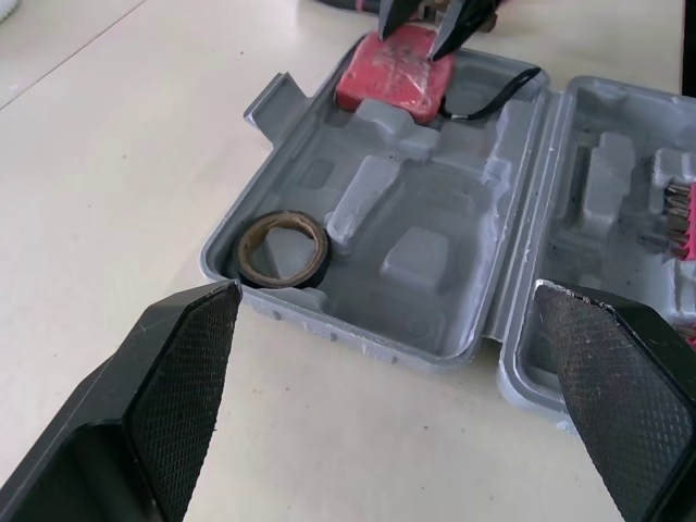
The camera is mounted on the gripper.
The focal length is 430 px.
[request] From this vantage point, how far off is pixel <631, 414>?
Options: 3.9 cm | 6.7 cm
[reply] 6.7 cm
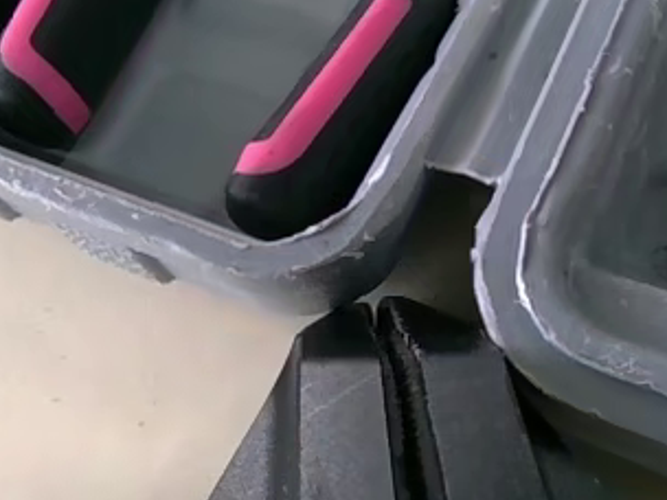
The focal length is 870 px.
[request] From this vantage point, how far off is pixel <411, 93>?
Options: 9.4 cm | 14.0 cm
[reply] 9.4 cm
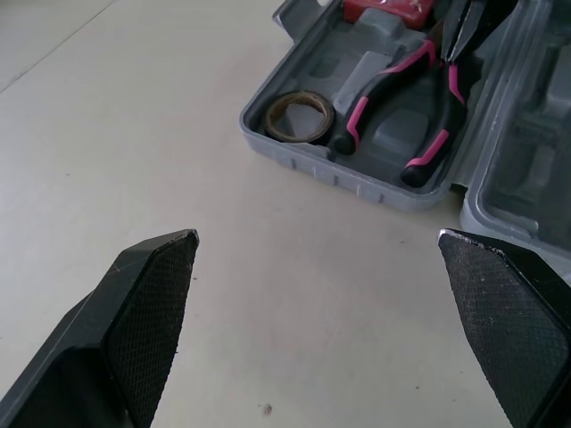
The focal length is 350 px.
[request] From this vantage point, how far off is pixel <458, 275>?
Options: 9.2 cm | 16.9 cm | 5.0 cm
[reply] 9.2 cm
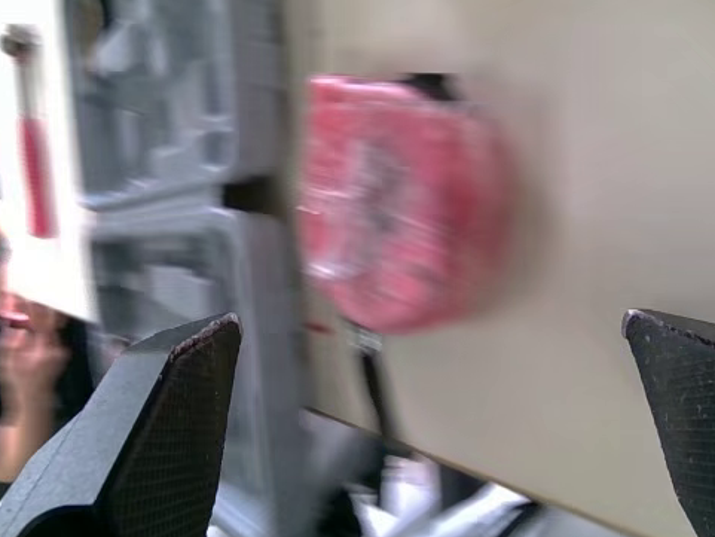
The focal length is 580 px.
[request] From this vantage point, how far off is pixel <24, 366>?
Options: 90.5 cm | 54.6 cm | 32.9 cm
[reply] 90.5 cm
